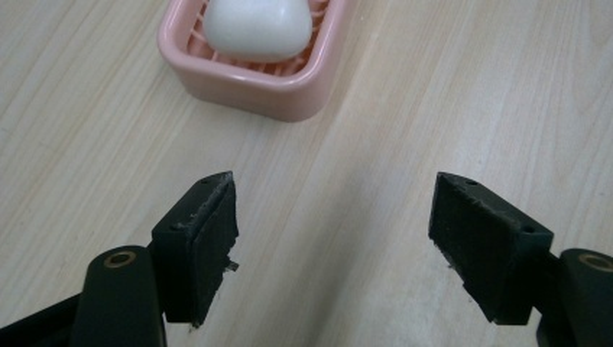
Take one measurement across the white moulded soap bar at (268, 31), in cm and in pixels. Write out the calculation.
Physical size: about 4.9 cm
Endpoints: (204, 31), (311, 31)
Size in pixels = 311 - 204 = 107 px
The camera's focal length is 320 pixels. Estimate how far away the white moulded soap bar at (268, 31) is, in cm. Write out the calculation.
Distance = focal length * physical size / size in pixels = 320 * 4.9 / 107 = 14.7 cm
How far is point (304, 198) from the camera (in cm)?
16.2
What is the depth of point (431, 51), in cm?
17.9
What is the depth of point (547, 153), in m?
0.163
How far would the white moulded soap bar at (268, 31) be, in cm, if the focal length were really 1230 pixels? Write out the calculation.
Distance = focal length * physical size / size in pixels = 1230 * 4.9 / 107 = 56.3 cm
